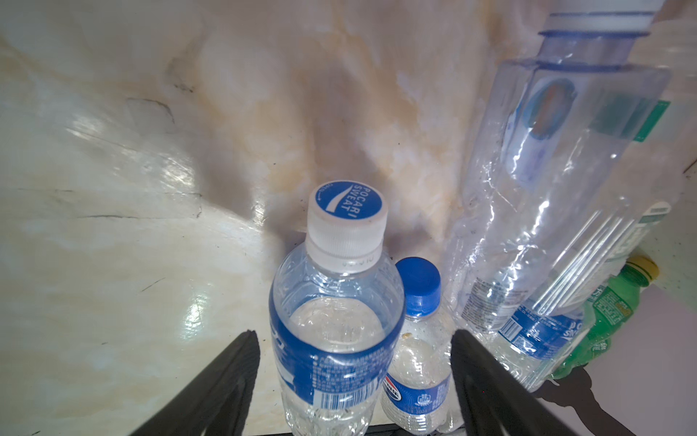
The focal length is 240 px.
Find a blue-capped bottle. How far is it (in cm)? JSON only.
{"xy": [415, 404], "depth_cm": 17.6}
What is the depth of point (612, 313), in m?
0.282
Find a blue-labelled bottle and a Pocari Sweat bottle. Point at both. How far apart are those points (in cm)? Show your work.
Blue-labelled bottle: pixel (572, 102), depth ≈ 8.8 cm
Pocari Sweat bottle: pixel (337, 291), depth ≈ 9.5 cm
Offset in the image plane ≈ 10.8 cm
Depth offset = 9.5 - 8.8 = 0.7 cm
Distance = sqrt(offset in the image plane^2 + depth offset^2) = sqrt(10.8^2 + 0.7^2) = 10.8 cm
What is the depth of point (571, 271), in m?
0.151
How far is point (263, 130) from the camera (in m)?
0.099
